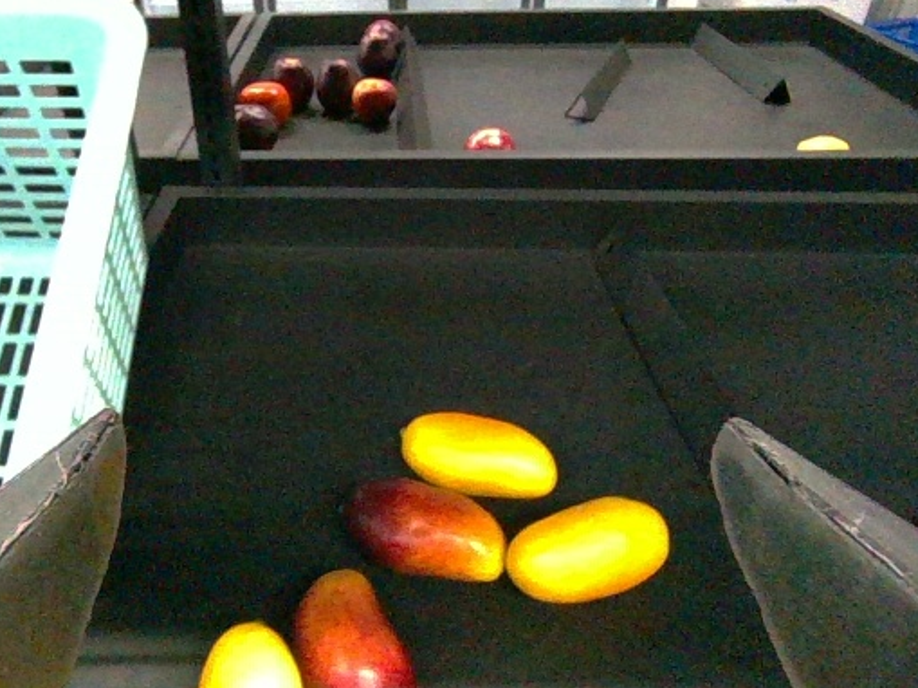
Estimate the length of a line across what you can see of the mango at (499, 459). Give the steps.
True span: about 12.5 cm
Endpoints: (401, 444), (556, 468)
Span in pixels = sqrt((556 - 401)^2 + (468 - 444)^2) = 157 px
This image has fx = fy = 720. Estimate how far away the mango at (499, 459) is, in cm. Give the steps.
Distance from the camera = focal length * true span / span in pixels = 720 * 12.5 / 157 = 57.3 cm
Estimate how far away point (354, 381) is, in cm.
68.9
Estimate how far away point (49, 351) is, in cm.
26.1
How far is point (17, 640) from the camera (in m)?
0.074
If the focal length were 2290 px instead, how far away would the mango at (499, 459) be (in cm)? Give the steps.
Distance from the camera = focal length * true span / span in pixels = 2290 * 12.5 / 157 = 182.3 cm
